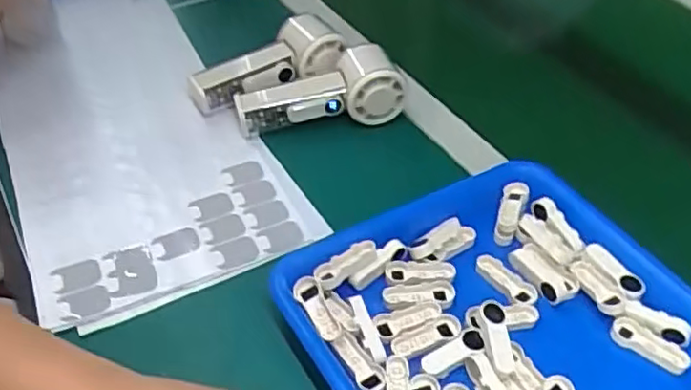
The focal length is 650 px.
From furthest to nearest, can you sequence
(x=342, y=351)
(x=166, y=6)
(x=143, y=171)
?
(x=166, y=6) → (x=143, y=171) → (x=342, y=351)

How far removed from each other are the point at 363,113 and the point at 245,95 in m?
0.109

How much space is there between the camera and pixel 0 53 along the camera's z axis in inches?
28.05

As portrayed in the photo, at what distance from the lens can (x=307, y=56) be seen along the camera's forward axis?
60.0 centimetres

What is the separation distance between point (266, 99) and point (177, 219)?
5.65 inches

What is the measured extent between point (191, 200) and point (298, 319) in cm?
15.8

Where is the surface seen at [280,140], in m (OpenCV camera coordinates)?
(-0.060, -0.050, 0.598)

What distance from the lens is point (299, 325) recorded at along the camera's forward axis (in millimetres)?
429

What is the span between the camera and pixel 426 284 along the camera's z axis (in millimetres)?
469

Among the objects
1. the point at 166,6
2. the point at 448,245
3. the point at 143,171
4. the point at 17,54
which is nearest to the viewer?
the point at 448,245

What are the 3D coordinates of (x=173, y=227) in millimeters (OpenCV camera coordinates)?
(-136, 25, 515)

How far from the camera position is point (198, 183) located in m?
0.557

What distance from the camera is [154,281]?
0.479 meters

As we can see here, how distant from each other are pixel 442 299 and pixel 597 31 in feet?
3.517

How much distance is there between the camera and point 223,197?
0.536 meters

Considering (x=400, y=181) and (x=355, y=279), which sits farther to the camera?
(x=400, y=181)

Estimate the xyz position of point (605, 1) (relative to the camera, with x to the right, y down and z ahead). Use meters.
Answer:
(0.478, -0.355, 1.198)

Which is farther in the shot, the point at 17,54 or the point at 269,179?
the point at 17,54

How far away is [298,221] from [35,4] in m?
0.386

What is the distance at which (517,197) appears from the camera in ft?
1.713

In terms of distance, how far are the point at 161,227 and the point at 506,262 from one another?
0.269m

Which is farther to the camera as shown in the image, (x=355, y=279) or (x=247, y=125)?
(x=247, y=125)

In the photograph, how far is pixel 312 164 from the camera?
61.2 centimetres
